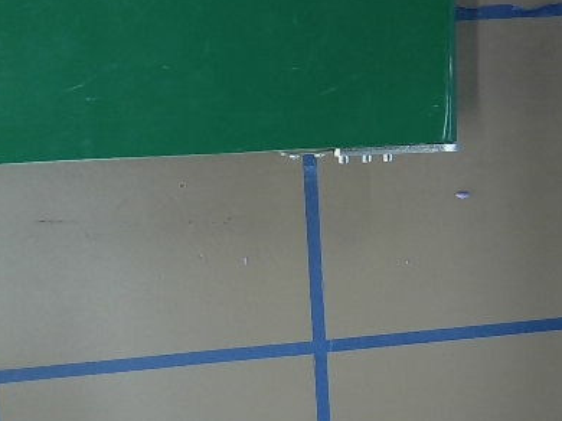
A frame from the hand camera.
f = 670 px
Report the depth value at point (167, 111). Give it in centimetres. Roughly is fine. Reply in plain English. The camera is separated from point (167, 111) by 41 centimetres.
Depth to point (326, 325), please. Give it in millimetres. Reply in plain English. The camera sees point (326, 325) at a depth of 503 millimetres.
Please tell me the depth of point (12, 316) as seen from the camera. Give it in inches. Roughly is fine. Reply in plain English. The range from the camera to point (12, 316) is 19 inches.
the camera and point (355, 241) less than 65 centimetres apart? yes
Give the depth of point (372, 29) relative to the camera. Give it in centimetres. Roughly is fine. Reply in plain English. Looking through the camera, point (372, 29) is about 41 centimetres away.
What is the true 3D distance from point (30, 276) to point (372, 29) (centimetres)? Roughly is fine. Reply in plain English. The distance separating point (30, 276) and point (372, 29) is roughly 29 centimetres.
